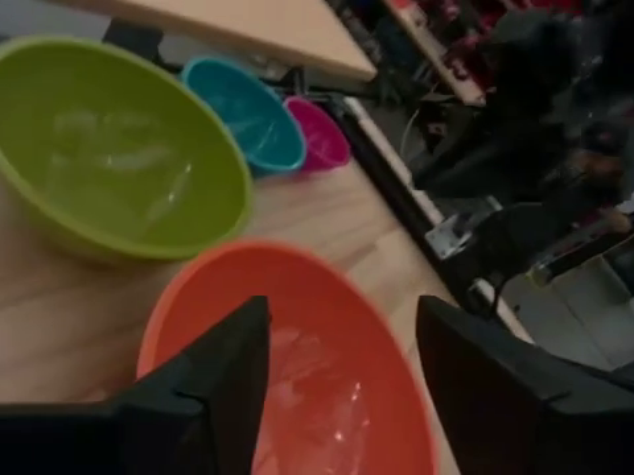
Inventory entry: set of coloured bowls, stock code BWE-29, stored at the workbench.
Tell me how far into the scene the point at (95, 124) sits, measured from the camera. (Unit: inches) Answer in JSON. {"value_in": 12.8}
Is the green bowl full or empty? The green bowl appears to be empty.
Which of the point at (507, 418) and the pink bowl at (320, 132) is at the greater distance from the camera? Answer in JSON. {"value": "pink bowl at (320, 132)"}
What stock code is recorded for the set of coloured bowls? BWE-29
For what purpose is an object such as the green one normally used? It is normally used to hold or mix food.
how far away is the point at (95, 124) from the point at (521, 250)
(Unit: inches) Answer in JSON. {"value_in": 21.9}
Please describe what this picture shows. The picture shows several brightly coloured bowls on a light wooden surface, with dark gripper fingers in the foreground and a dim, cluttered area to the right.
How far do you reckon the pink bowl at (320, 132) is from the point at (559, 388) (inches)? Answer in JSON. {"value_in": 22.3}
